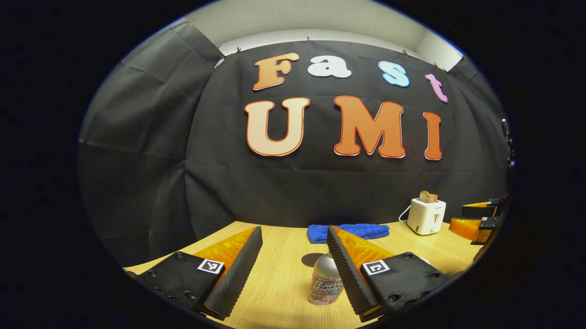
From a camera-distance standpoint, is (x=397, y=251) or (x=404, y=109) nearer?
(x=397, y=251)

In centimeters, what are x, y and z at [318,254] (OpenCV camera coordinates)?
(8.5, 32.7, 39.8)

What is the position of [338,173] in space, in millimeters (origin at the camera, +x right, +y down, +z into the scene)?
(184, 27, 577)

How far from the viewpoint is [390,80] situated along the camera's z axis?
0.522 meters

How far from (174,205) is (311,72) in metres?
1.017

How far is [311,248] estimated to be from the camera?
0.443 m

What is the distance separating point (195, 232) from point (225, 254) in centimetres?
85.4

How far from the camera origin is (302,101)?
57.8 cm

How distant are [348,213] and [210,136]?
0.774 m

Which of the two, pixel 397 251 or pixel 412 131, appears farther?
pixel 412 131

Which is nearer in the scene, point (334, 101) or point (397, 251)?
point (397, 251)

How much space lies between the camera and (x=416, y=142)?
52.8 cm

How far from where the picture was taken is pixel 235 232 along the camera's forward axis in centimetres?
53.3

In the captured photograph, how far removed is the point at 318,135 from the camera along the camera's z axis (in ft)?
1.892

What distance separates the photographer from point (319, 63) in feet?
1.873

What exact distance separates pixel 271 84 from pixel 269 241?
0.796 metres

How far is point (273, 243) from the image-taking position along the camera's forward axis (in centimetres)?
47.6

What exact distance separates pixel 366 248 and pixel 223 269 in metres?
0.106

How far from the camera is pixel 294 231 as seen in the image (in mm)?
593

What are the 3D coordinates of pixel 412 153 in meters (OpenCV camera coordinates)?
(0.581, -0.079, 0.537)

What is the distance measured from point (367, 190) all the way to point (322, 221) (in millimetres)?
255
